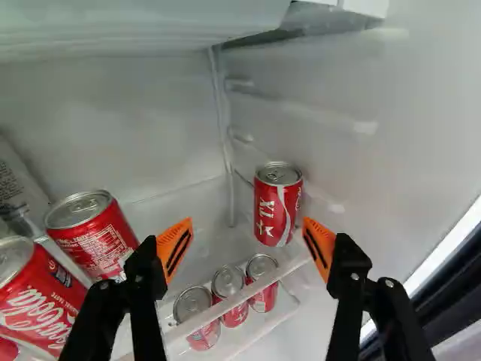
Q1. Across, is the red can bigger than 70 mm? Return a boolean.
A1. False

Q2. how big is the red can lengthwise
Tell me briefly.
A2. Along its longest axis, the red can measures 109 mm.

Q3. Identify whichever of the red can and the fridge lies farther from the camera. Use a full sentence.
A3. Of the red can and the fridge, the more remote from the camera is the fridge.

